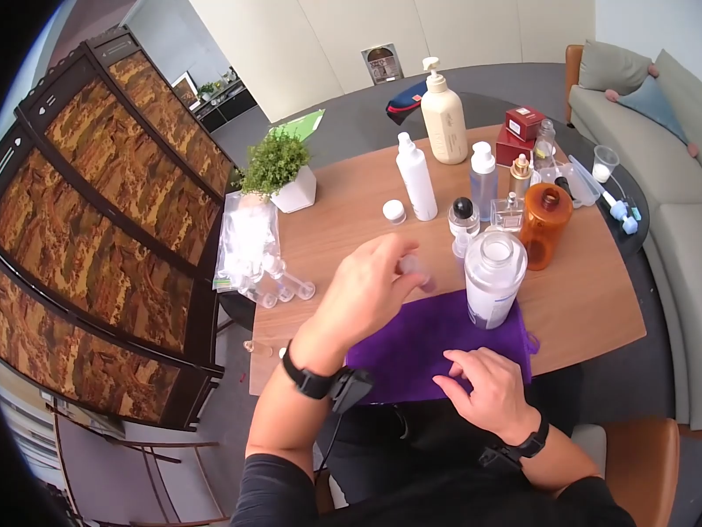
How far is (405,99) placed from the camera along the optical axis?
0.697m

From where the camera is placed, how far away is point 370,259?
26.7 cm

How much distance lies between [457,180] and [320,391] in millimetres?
480

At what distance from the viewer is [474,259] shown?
0.753 feet

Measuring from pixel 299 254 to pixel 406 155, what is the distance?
31.9 centimetres

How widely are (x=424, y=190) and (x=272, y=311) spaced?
38.0cm

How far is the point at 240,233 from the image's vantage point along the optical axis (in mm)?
667

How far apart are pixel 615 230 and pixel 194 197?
175.4cm

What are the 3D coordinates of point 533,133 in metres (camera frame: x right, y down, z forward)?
(0.360, -0.266, 0.405)

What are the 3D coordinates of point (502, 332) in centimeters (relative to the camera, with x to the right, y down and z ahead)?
(22.0, 10.3, 34.1)

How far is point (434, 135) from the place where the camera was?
476mm

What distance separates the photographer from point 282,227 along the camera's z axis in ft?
2.115

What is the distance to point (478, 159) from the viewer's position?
0.337 metres

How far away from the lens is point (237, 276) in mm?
473

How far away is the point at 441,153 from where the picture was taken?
502 millimetres

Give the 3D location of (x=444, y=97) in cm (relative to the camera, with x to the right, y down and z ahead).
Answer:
(15.6, -29.7, 39.1)

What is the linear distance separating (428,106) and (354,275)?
36.4cm
